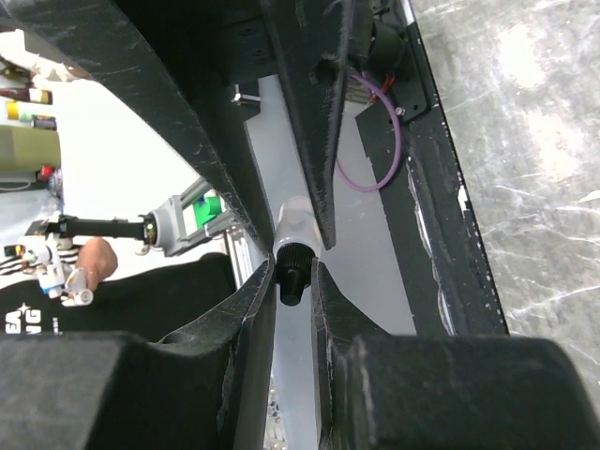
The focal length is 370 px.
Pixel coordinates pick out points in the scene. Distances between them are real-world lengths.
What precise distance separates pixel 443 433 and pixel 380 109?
0.519 meters

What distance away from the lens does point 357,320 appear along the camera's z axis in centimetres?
8.6

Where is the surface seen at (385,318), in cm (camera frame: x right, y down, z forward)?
(11.3, 13.7, 52.8)

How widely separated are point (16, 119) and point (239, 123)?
2.423 metres

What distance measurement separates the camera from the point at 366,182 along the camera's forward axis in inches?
21.24

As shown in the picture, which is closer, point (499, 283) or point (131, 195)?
point (499, 283)

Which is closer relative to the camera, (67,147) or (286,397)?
(286,397)

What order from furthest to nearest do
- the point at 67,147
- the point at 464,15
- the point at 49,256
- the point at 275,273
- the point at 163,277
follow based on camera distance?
the point at 67,147, the point at 163,277, the point at 49,256, the point at 464,15, the point at 275,273

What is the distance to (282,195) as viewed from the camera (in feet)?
2.282

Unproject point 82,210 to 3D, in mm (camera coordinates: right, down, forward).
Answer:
(-1139, -64, 1862)

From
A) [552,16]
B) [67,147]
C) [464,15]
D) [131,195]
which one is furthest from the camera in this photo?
[67,147]

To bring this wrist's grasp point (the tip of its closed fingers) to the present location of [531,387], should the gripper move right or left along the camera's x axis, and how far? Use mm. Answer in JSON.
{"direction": "right", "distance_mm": 24}

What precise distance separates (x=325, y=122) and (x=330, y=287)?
0.167ft

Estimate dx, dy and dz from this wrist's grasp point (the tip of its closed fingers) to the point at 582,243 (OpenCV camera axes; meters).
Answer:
(0.268, 0.001, 0.198)

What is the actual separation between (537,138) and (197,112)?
1.237ft

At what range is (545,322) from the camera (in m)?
0.376

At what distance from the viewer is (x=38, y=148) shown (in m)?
1.973

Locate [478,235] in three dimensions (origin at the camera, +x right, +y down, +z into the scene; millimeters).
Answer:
(198, 15, 422)

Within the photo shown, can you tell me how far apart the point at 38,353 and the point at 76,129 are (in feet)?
7.293

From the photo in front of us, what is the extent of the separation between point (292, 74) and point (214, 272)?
1.241m

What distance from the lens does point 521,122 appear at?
381 mm

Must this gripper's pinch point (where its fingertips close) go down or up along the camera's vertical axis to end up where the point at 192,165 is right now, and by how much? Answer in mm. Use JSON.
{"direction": "up", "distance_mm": 38}

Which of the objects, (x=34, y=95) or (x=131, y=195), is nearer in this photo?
(x=131, y=195)

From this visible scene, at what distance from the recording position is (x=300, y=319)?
681 mm

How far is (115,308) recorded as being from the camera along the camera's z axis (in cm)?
102.5

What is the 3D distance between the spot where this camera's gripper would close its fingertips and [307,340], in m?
0.556

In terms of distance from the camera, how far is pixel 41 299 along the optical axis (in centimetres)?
91.7
